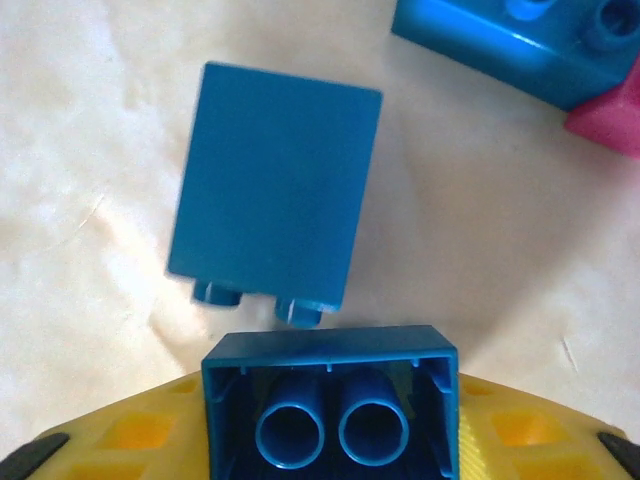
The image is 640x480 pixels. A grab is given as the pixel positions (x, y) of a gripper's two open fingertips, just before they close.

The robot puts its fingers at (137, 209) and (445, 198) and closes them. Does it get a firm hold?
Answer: Yes

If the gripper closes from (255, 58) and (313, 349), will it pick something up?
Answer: Yes

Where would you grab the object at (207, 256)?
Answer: [[174, 185], [406, 230]]

